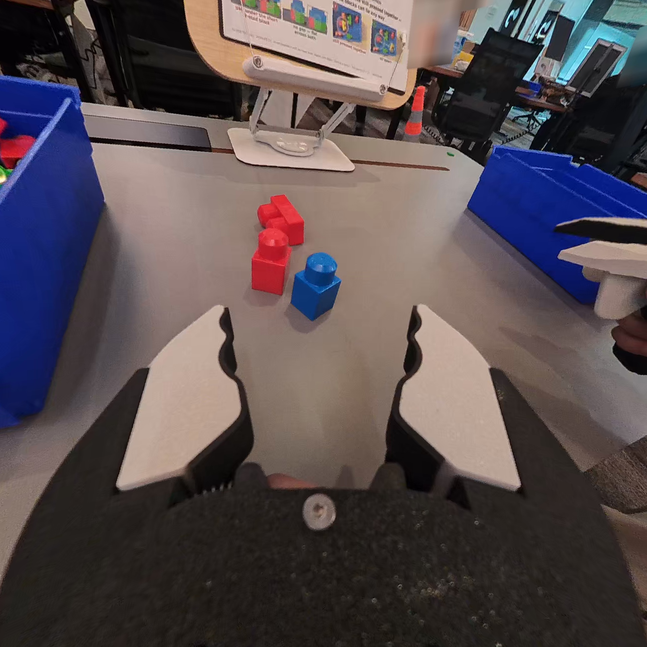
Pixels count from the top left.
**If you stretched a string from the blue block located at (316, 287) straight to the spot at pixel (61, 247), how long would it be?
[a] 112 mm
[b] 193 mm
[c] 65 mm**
b

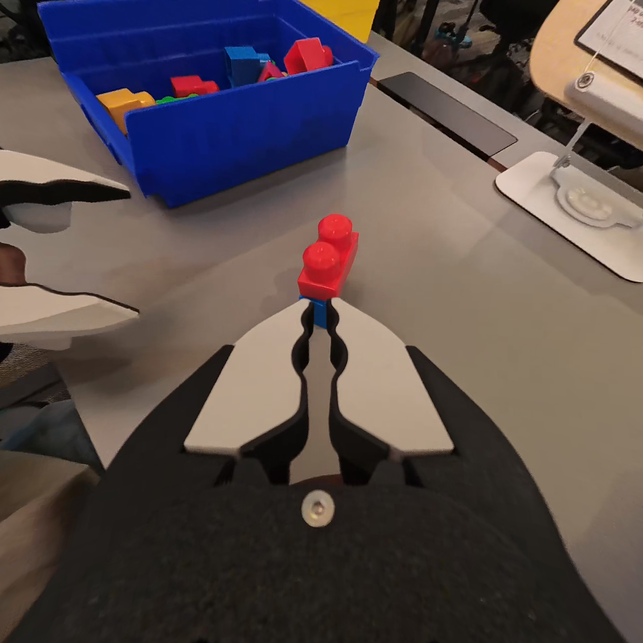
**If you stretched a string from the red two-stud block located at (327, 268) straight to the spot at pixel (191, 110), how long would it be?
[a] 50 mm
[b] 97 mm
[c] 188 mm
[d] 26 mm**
c

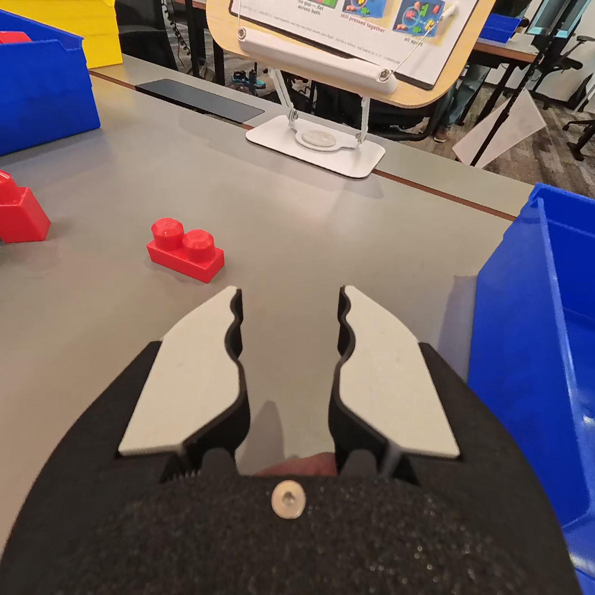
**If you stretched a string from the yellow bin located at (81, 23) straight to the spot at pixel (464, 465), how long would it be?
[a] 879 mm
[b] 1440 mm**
a

